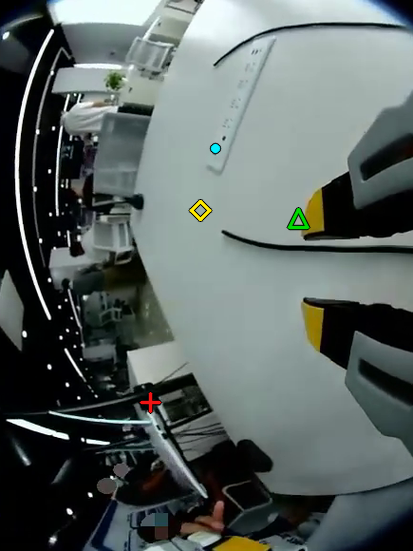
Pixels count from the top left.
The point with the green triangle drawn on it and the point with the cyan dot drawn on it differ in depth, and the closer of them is the point with the green triangle drawn on it.
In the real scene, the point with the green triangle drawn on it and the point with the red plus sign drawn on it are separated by 19.8 in, point to point.
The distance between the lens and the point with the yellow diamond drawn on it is 15.0 in.
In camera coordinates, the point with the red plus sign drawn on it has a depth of 16.5 in.
